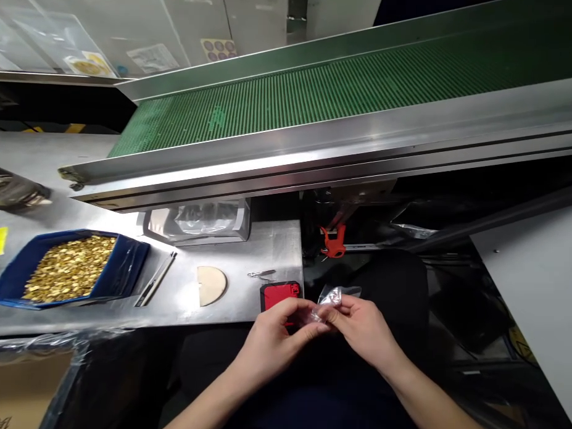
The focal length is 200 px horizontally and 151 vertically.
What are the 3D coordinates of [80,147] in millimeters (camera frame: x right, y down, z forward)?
(-604, -262, 650)

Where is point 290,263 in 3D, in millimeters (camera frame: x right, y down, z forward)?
(13, 148, 448)

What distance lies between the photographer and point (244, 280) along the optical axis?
42.7 cm

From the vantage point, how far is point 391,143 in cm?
23.3

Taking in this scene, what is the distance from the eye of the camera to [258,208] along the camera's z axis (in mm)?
591

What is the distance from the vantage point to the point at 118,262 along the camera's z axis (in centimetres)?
40.1

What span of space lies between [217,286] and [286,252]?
0.169 metres

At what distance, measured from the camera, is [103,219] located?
533 mm

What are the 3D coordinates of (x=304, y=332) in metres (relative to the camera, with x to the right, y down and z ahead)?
(0.025, 0.212, 0.262)

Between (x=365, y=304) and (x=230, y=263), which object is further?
(x=230, y=263)

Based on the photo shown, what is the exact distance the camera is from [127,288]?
1.375 ft

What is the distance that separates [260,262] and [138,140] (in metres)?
0.394

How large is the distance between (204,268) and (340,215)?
338 millimetres

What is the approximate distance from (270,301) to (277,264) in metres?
0.101

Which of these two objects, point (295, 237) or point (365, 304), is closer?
point (365, 304)

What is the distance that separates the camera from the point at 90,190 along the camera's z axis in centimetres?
33.8

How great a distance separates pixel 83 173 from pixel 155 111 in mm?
219

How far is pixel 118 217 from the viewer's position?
1.764ft

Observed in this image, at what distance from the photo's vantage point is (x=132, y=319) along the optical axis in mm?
412

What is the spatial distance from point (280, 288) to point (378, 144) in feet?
1.189
